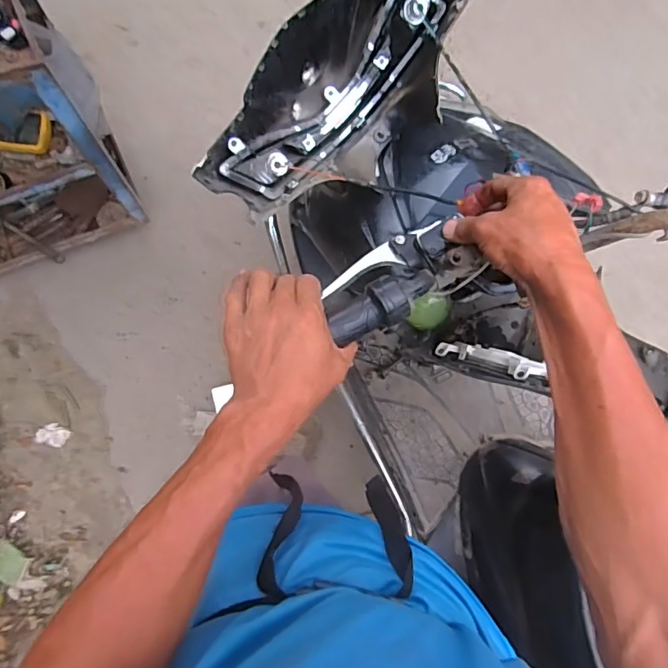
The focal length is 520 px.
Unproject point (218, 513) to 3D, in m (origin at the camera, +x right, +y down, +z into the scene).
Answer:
(-0.083, 0.131, 0.387)

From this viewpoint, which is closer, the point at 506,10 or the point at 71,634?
the point at 71,634

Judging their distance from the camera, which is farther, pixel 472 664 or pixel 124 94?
pixel 124 94

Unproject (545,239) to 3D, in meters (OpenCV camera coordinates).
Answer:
(0.159, -0.070, 0.376)

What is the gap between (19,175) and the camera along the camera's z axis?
44.53 inches

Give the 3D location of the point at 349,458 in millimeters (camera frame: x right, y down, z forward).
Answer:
(48, 348, 1454)

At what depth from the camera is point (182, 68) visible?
1.84 metres

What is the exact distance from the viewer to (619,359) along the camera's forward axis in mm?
339

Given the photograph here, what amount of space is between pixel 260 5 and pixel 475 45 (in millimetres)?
730

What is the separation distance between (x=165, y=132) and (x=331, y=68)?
120.7 cm

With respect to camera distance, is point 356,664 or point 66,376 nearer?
point 356,664

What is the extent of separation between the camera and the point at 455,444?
1.10 meters

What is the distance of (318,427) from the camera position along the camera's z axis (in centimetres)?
143.1

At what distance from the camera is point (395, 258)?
1.647ft

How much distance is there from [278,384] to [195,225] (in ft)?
4.26

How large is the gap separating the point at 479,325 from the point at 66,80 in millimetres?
1009

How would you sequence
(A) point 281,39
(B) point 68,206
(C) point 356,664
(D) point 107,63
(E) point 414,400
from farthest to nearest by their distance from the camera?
1. (D) point 107,63
2. (B) point 68,206
3. (E) point 414,400
4. (A) point 281,39
5. (C) point 356,664

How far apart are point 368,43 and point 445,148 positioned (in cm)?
18.6

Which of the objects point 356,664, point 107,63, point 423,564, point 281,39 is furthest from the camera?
point 107,63

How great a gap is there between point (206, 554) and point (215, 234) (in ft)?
4.45

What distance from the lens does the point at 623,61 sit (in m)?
1.75

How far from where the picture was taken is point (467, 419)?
43.83 inches

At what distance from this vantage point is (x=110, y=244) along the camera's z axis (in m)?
1.46
